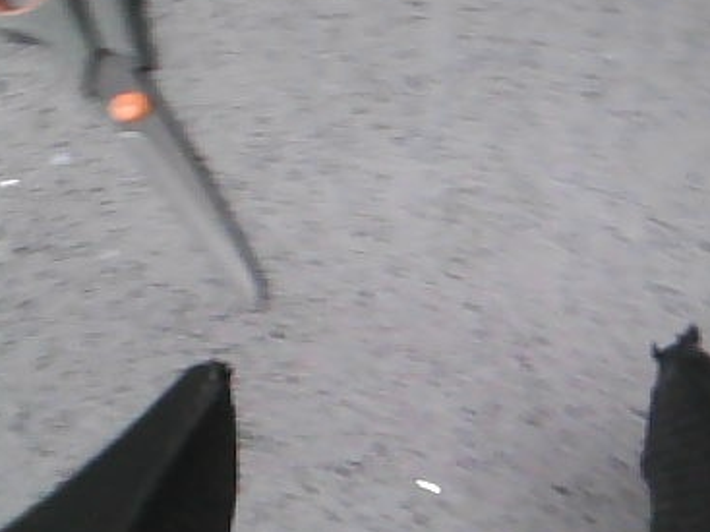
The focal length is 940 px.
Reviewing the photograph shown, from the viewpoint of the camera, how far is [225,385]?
0.108 m

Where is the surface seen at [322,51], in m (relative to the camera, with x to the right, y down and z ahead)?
(-0.011, -0.070, 0.305)

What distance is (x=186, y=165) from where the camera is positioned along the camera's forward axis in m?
0.296

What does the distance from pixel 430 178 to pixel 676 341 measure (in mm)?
84

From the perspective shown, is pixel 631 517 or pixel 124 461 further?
pixel 631 517

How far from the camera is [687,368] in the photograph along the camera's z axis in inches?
4.12

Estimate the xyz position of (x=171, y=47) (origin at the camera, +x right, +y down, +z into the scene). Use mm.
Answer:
(-61, -73, 320)

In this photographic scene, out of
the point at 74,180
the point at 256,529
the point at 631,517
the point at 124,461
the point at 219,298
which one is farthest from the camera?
the point at 74,180

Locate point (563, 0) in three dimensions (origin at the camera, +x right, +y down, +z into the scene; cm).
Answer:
(6.6, -8.4, 29.0)

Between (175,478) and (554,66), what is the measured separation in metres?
0.219

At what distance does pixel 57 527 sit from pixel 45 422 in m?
0.208

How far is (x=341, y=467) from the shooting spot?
0.839 feet

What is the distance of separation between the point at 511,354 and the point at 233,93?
4.93 inches

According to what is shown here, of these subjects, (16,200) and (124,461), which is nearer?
(124,461)

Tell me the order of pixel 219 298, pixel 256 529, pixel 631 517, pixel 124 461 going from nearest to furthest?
pixel 124 461 < pixel 631 517 < pixel 256 529 < pixel 219 298

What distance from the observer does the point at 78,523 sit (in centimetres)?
8.3

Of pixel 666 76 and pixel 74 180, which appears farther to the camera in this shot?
pixel 74 180

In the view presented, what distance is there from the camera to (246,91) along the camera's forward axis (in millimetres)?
306

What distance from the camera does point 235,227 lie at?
28.8cm

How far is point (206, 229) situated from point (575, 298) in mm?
110

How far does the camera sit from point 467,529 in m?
0.242

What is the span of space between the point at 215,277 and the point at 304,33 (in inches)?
3.40

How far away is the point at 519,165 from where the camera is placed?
0.897ft
